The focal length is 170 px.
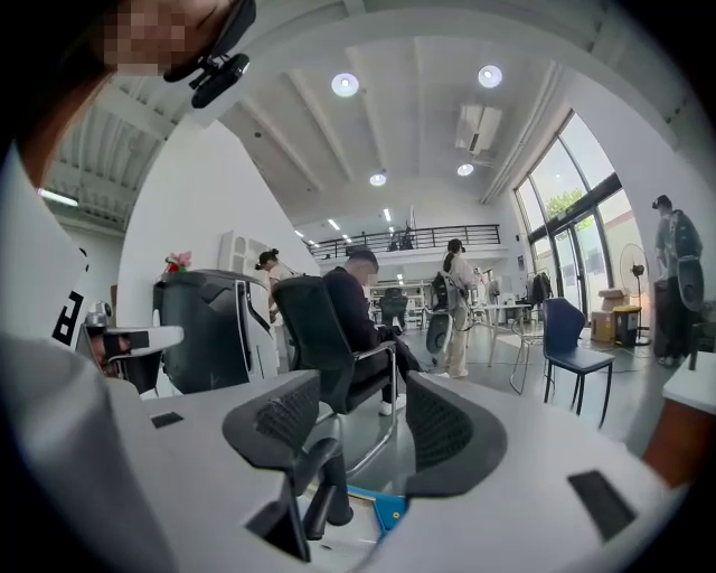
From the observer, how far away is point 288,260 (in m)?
3.526

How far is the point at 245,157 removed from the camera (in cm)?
223.3

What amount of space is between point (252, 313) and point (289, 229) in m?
3.110

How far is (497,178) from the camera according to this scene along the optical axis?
4.318m

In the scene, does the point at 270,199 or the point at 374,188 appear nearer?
the point at 270,199

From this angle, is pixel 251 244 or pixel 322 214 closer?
pixel 251 244

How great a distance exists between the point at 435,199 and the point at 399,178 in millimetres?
1690

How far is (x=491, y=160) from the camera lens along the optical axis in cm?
411.3

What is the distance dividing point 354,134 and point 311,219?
383.9 cm

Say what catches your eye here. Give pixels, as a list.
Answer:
- faucet (340, 490)
- blue squeegee (387, 509)

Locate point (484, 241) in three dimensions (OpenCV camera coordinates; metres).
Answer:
(4.937, -1.821, 5.701)

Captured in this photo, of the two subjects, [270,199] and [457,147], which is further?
[457,147]

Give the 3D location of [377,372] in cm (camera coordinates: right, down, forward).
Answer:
(9.8, 48.3, 89.8)

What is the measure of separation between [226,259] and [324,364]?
2.231m

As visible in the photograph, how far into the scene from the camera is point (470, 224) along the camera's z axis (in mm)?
5837

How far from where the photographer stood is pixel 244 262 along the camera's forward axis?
220.4 centimetres

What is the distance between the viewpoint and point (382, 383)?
2.735 ft

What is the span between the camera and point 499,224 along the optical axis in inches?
212.71
